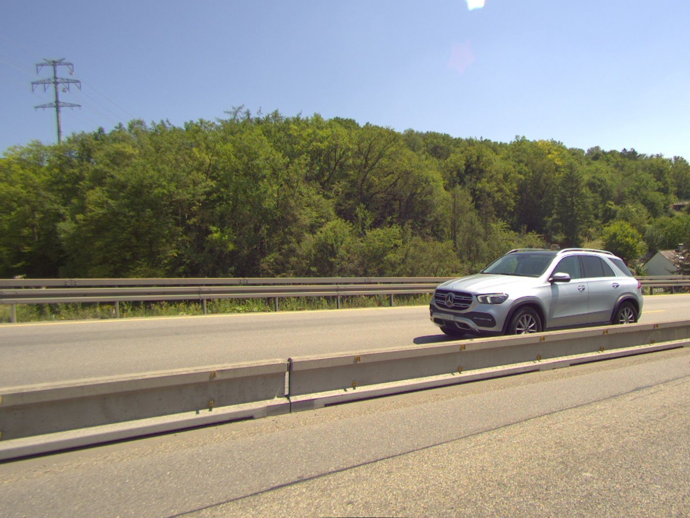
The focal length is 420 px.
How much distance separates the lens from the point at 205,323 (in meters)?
9.23

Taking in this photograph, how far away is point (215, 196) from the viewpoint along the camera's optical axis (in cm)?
6314

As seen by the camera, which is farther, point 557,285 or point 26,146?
point 26,146

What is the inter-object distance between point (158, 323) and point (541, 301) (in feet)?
25.5

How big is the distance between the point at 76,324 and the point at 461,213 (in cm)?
6482

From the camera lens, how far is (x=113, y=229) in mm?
52636

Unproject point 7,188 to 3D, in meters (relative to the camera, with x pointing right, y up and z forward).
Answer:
(-52.87, 10.67, 69.84)

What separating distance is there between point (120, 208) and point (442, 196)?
46.9 meters

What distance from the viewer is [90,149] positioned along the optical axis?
71.3 meters

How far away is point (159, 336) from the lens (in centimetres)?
789

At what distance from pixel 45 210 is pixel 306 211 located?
41.2 m

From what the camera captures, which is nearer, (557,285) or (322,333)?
(557,285)

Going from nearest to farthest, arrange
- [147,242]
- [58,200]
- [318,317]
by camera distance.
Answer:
1. [318,317]
2. [147,242]
3. [58,200]

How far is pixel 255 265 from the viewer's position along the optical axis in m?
59.0

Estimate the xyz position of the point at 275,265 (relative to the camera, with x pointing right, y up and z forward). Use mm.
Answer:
(-8989, -857, 55782)

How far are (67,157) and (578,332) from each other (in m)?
80.6

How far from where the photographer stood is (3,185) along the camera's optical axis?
69.5m

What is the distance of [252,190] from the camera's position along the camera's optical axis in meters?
53.2

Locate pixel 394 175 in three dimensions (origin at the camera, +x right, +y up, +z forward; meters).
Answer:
(7.71, 12.36, 65.12)

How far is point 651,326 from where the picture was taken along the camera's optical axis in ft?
24.3

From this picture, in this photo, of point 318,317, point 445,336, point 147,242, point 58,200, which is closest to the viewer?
point 445,336

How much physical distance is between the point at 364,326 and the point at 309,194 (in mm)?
48897
